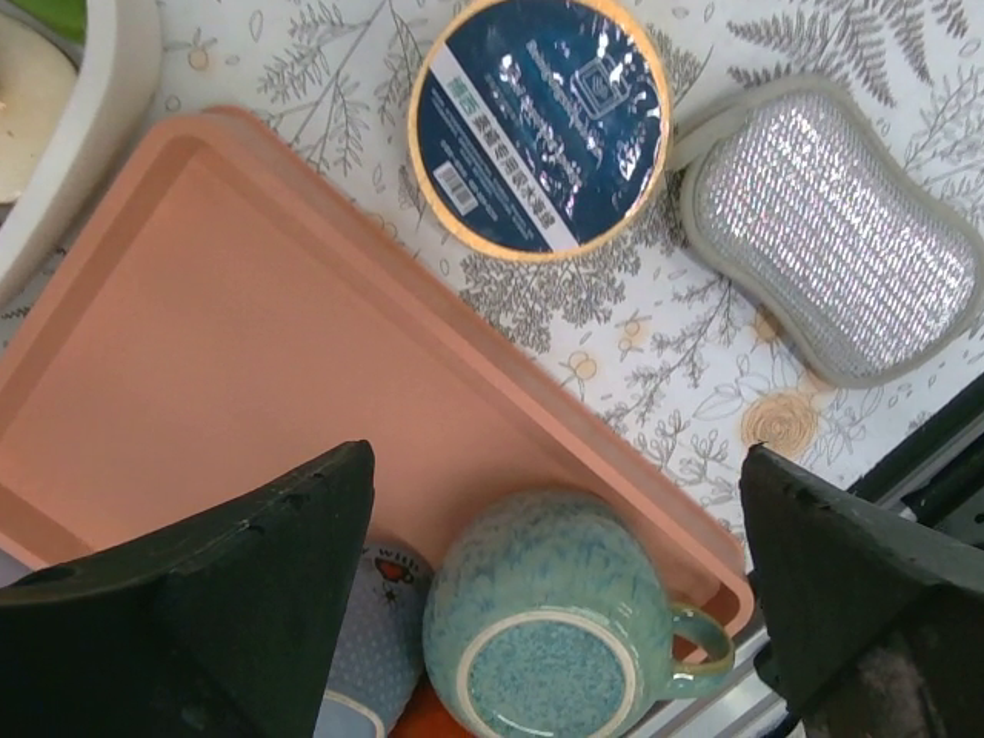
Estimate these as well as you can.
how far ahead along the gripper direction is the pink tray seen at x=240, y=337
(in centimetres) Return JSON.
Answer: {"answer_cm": 12.6}
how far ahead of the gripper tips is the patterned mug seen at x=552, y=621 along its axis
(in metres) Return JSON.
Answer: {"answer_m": 0.008}
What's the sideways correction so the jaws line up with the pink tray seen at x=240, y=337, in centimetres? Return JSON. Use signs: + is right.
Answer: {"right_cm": -14.6}
